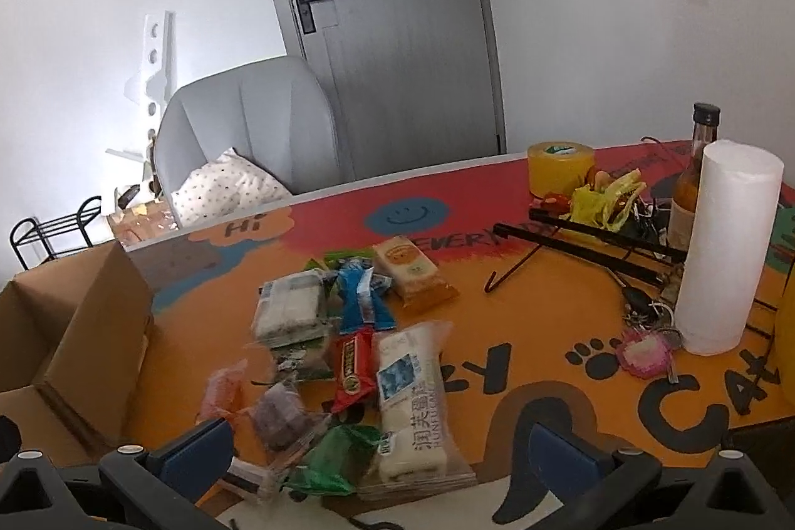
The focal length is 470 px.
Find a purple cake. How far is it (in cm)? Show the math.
Location: (279, 416)
Endpoints: (260, 439), (301, 399)
Span in pixels = √((301 − 260)² + (439 − 399)²) = 57 px
True span ≈ 3.8 cm
Depth = focal length × true span / span in pixels = 470 × 3.8 / 57 = 31.3 cm
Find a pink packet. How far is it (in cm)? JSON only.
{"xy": [223, 388], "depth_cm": 33.4}
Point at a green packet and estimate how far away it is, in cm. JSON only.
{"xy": [332, 460], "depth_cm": 25.3}
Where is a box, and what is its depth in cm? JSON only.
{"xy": [94, 334], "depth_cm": 31.8}
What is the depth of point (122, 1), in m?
1.490
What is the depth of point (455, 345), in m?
0.352
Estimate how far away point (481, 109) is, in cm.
194.5
